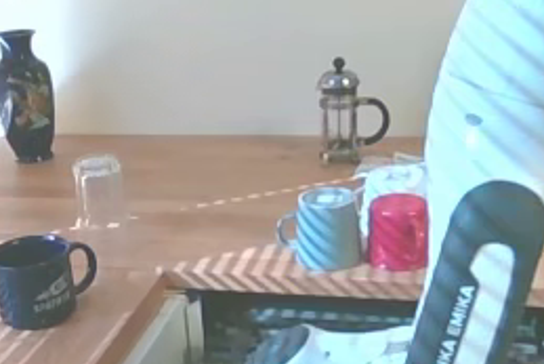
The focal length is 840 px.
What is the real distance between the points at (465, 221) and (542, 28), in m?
0.126
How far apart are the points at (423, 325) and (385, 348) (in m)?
0.121
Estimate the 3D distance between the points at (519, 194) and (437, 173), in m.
0.056
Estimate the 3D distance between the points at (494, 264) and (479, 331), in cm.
4.6
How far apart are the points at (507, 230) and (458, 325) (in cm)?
6.8
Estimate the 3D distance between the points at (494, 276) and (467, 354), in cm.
5.5
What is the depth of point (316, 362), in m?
0.666
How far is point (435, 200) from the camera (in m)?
0.561
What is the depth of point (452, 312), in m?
0.542
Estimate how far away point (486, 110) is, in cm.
54.0
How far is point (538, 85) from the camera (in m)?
0.517
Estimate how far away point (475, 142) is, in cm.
54.5
